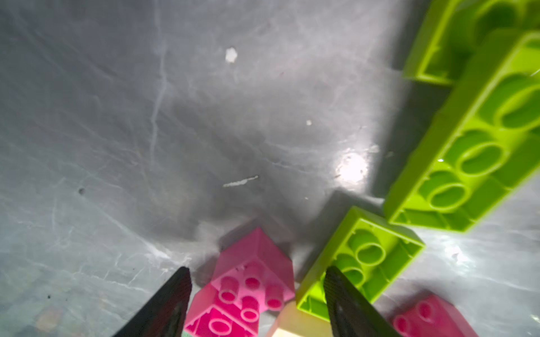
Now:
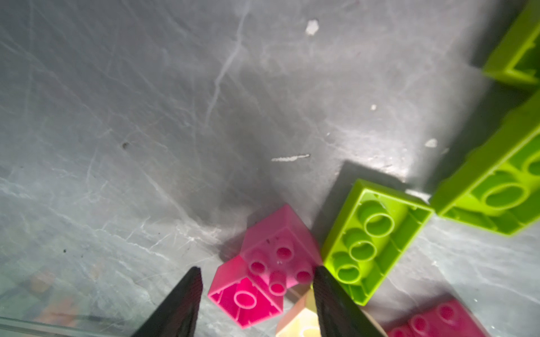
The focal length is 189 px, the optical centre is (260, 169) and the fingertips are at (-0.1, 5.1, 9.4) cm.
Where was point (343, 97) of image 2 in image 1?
[277, 117]
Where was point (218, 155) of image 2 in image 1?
[171, 188]
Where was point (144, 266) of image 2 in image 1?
[126, 301]
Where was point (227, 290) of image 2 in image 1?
[201, 319]
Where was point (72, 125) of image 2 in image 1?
[26, 178]
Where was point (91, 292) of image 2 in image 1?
[83, 331]
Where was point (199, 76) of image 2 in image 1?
[134, 117]
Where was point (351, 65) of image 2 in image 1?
[277, 85]
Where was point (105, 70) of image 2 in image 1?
[45, 123]
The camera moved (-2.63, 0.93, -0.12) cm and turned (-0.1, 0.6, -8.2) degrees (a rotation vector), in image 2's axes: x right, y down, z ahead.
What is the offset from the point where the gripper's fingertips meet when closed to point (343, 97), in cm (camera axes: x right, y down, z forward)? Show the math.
Same point in image 1: (277, 117)
Lens distortion: small
With the camera's turn undone = (277, 117) rotated by (0.1, -0.6, 8.2) degrees = (282, 120)
Disparity in x = 282 − 343 = -61 px
Pixels from centre = 282 − 260 = 22 px
Depth = (focal length × move right − pixels from centre × move ahead) ÷ disparity = (189 × (-2.63) − 22 × (-0.12)) ÷ (-61) = (-497.07 − (-2.64)) ÷ (-61) = -494.43 ÷ (-61) = 8.1 cm
Right of the camera ≈ 3.6 cm
Down from the camera ≈ -2.9 cm
From the fingertips = (right, down, depth) − fingertips = (3.6, -2.9, 8.1) − (-0.1, 5.1, 9.4) = (3.7, -8.0, -1.3) cm
Between the fingers? no
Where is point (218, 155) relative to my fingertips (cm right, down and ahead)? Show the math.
Same point in image 1: (171, 188)
Lens distortion: small
With the camera's turn undone = (171, 188) rotated by (0.1, -0.6, 8.2) degrees = (167, 175)
Disparity in x = 167 − 218 = -51 px
Pixels from centre = 167 − 260 = -93 px
Depth = (focal length × move right − pixels from centre × move ahead) ÷ disparity = (189 × (-2.63) − (-93) × (-0.12)) ÷ (-51) = (-497.07 − 11.16) ÷ (-51) = -508.23 ÷ (-51) = 10.0 cm
Right of the camera = (x − centre x) × depth ÷ focal length = (218 − 260) × 10.0 ÷ 189 = -2.2 cm
Down from the camera = (y − centre y) × depth ÷ focal length = (155 − 169) × 10.0 ÷ 189 = -0.7 cm
From the fingertips = (right, down, depth) − fingertips = (-2.2, -0.7, 10.0) − (-0.1, 5.1, 9.4) = (-2.1, -5.8, 0.6) cm
Between the fingers? no
